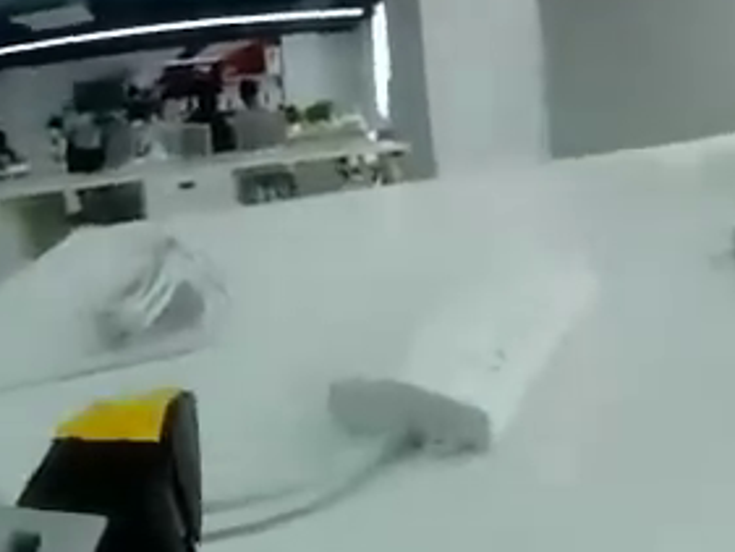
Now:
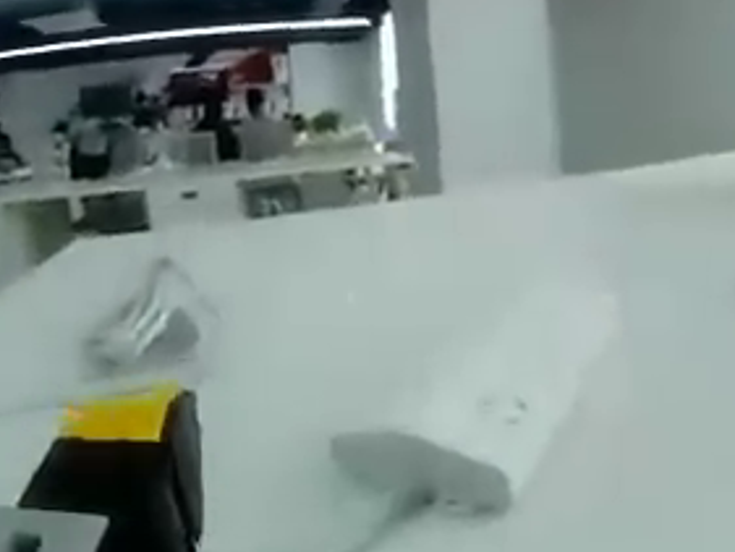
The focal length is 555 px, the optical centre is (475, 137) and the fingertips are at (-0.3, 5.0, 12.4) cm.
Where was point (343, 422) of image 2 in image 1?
[340, 371]
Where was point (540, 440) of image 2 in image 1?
[521, 386]
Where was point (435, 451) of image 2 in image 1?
[425, 395]
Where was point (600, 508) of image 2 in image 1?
[576, 447]
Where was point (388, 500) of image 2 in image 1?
[381, 442]
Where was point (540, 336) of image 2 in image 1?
[522, 296]
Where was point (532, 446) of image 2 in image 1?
[513, 390]
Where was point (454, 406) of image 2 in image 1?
[441, 357]
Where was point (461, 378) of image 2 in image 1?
[449, 334]
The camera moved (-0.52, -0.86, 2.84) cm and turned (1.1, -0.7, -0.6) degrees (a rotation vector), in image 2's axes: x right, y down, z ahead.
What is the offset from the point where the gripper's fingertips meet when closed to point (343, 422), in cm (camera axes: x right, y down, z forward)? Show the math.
In image 1: (340, 371)
Lens distortion: too large to triangulate
Estimated depth ≈ 27.4 cm
Right of the camera ≈ -7.3 cm
Down from the camera ≈ 15.9 cm
Offset = (right, down, depth) − fingertips = (-7.3, 15.9, 27.4) − (-0.3, 5.0, 12.4) = (-7.0, 10.9, 15.0) cm
Between the fingers? no
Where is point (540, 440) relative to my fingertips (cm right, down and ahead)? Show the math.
In image 1: (521, 386)
Lens distortion: too large to triangulate
Estimated depth ≈ 23.2 cm
Right of the camera ≈ 3.1 cm
Down from the camera ≈ 14.3 cm
Offset = (right, down, depth) − fingertips = (3.1, 14.3, 23.2) − (-0.3, 5.0, 12.4) = (3.4, 9.3, 10.8) cm
Between the fingers? no
